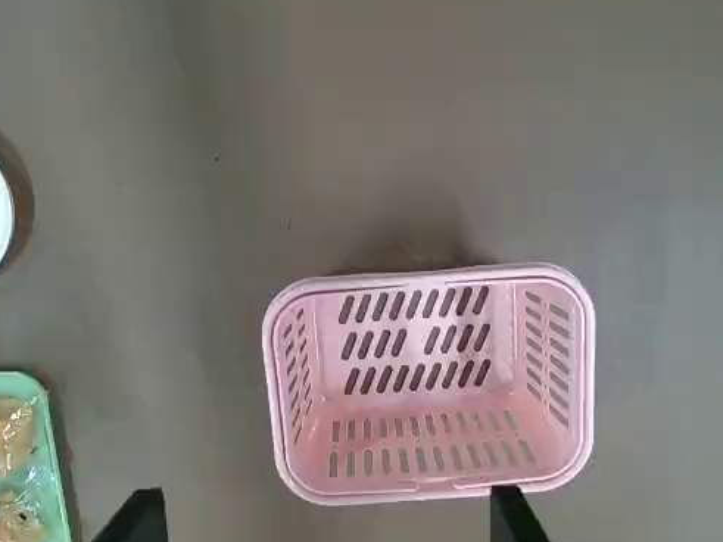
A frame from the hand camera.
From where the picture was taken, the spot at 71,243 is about 604 millimeters away.
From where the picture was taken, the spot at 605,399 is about 625 millimeters away.
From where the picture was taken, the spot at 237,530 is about 658 millimeters away.
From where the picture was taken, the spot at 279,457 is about 481 millimeters away.
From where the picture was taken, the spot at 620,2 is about 557 millimeters away.
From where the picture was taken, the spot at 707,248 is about 596 millimeters away.
